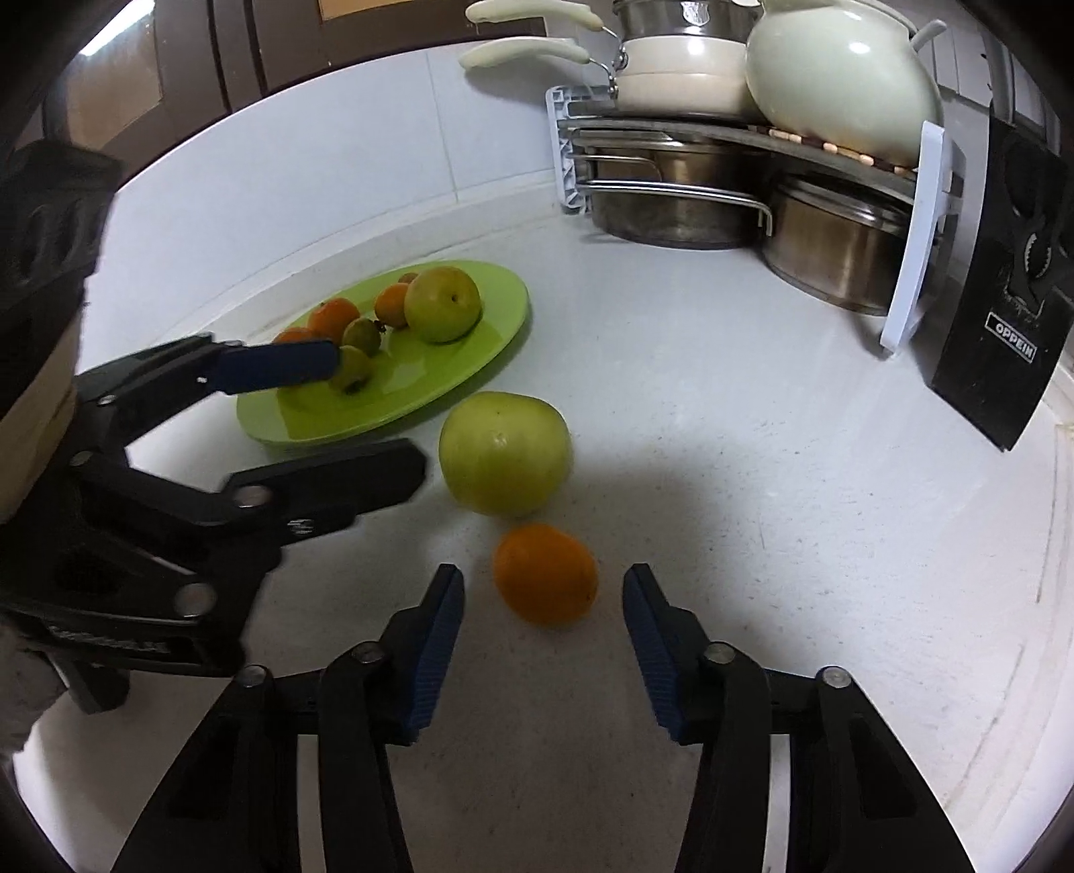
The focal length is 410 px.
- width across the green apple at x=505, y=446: 1.9 in
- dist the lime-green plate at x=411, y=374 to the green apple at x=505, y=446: 5.0 in
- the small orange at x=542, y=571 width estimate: 1.4 in
